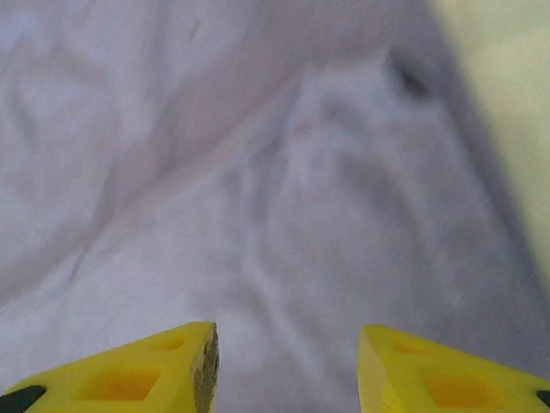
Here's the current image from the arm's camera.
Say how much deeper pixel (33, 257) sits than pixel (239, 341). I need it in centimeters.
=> 5.3
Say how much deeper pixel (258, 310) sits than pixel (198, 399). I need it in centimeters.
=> 9.9
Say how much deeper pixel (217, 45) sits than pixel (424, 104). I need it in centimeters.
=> 3.1
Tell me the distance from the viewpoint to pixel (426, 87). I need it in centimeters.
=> 13.9
